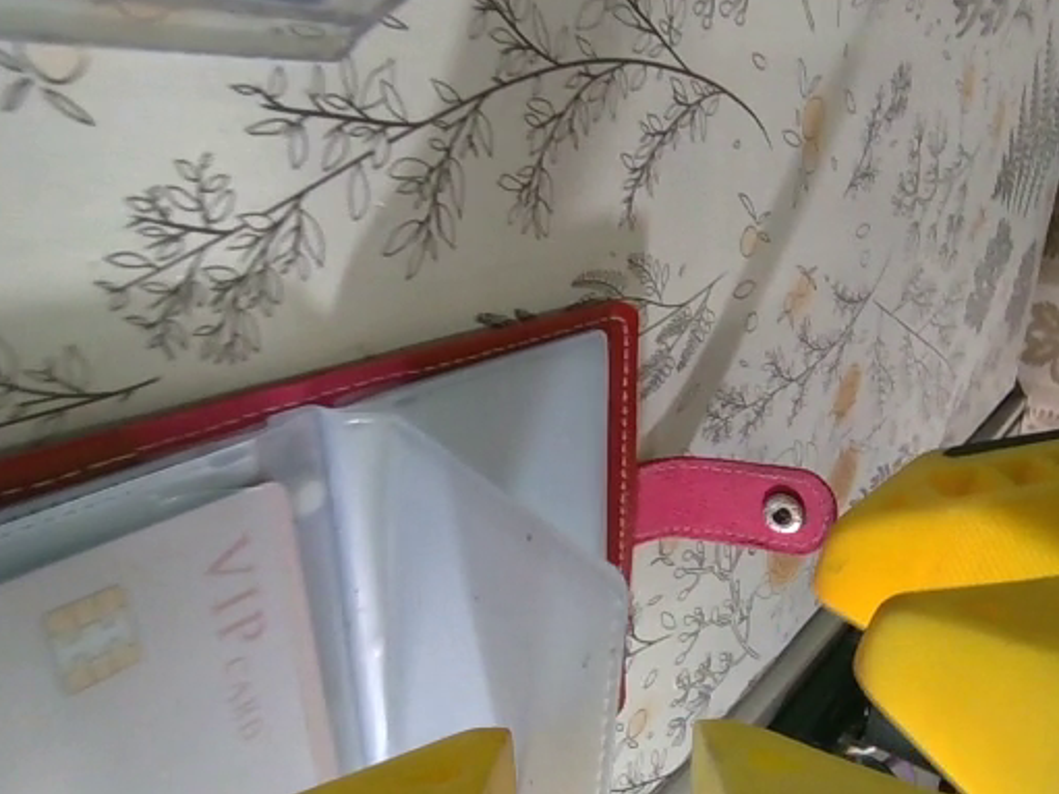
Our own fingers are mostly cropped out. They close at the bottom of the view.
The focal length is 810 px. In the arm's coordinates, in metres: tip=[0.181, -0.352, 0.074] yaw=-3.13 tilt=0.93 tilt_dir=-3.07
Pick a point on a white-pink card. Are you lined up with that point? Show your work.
White-pink card: at (148, 695)
Going straight down, the gripper lands at: (324, 614)
Error right in the picture ≈ -0.026 m
Error up in the picture ≈ 0.000 m
Picture right, in the arm's axes = (cos(yaw), sin(yaw)) = (cos(-3.13), sin(-3.13)) = (-1.000, -0.012)
Picture up, in the arm's axes = (-sin(yaw), cos(yaw)) = (0.012, -1.000)
Move = error right × picture right + error up × picture up = -0.026 × (-1.000, -0.012) + 0.000 × (0.012, -1.000) = (0.026, 0.000) m
New position = tip + move = (0.181, -0.352) + (0.026, 0.000) = (0.207, -0.352) m
Length of the move = √(0.026² + 0.000²) = 0.026 m
Lined up (within 0.02 m)? 0.026 ≥ 0.02, so no
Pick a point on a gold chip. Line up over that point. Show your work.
Gold chip: at (90, 633)
Going straight down, the gripper lands at: (324, 614)
Error right in the picture ≈ -0.030 m
Error up in the picture ≈ 0.012 m (measured in the arm's xy plane; from this camera angle, the point appears below the landing spot)
Picture right, in the arm's axes = (cos(yaw), sin(yaw)) = (cos(-3.13), sin(-3.13)) = (-1.000, -0.012)
Picture up, in the arm's axes = (-sin(yaw), cos(yaw)) = (0.012, -1.000)
Move = error right × picture right + error up × picture up = -0.030 × (-1.000, -0.012) + 0.012 × (0.012, -1.000) = (0.030, -0.012) m
New position = tip + move = (0.181, -0.352) + (0.030, -0.012) = (0.211, -0.364) m
Length of the move = √(0.030² + (-0.012)²) = 0.032 m
Lined up to begin with (within 0.02 m)? 0.032 ≥ 0.02, so no
